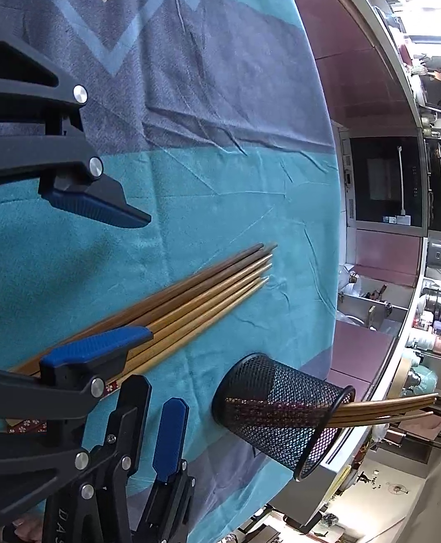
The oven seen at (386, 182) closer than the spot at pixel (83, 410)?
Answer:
no
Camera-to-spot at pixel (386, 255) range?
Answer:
1902 mm
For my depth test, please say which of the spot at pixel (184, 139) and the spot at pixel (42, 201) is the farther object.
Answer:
the spot at pixel (184, 139)
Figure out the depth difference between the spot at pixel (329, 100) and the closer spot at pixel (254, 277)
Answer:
1006 mm
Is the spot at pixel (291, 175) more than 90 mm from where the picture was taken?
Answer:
yes
